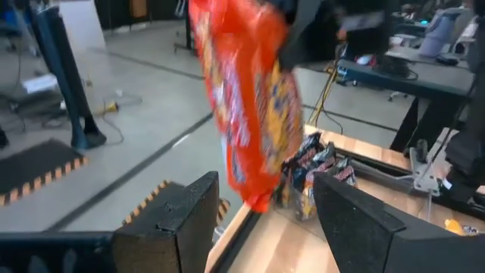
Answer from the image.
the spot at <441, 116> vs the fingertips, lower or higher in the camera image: Higher.
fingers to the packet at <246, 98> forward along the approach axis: 0.049 metres.
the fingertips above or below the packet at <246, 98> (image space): Below.
